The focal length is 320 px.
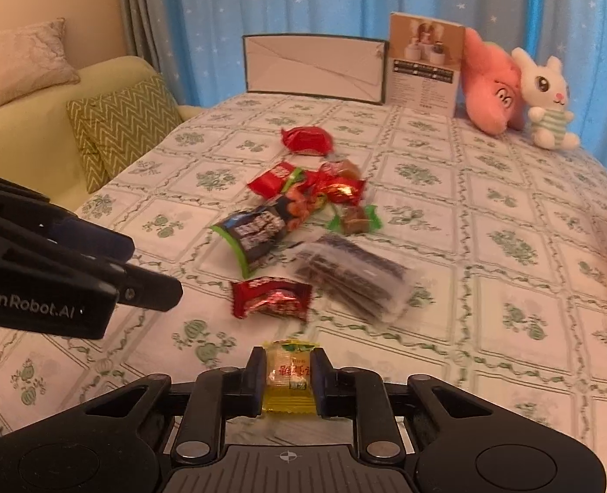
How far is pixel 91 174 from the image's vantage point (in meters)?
0.998

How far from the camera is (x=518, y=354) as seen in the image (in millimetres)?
171

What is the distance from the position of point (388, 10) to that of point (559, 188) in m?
0.701

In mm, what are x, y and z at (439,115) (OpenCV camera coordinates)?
(253, -248, 536)

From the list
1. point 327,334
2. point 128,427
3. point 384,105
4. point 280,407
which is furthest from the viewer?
point 384,105

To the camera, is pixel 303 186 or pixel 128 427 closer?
pixel 128 427

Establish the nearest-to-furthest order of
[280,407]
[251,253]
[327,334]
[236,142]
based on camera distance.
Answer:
[280,407] < [327,334] < [251,253] < [236,142]

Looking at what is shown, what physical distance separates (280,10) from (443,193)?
0.909 metres

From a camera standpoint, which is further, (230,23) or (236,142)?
(230,23)

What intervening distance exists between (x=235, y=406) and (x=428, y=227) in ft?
0.779

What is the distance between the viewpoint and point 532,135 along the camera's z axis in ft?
1.513

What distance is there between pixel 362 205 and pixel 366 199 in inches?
0.50

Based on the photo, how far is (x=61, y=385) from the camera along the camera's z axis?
0.153m

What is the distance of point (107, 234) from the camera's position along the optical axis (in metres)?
0.170

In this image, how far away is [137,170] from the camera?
1.184ft

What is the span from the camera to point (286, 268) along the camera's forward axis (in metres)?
0.233

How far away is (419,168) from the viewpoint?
0.357m

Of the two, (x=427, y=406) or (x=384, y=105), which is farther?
(x=384, y=105)

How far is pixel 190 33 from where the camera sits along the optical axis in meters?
1.072

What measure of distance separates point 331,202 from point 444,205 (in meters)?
0.113

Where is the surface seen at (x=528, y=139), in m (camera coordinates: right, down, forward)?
(0.428, -0.214, 0.490)

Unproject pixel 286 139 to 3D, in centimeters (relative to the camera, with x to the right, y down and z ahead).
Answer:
(-1.8, -12.4, 36.1)

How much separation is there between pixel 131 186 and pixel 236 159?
12.8 cm
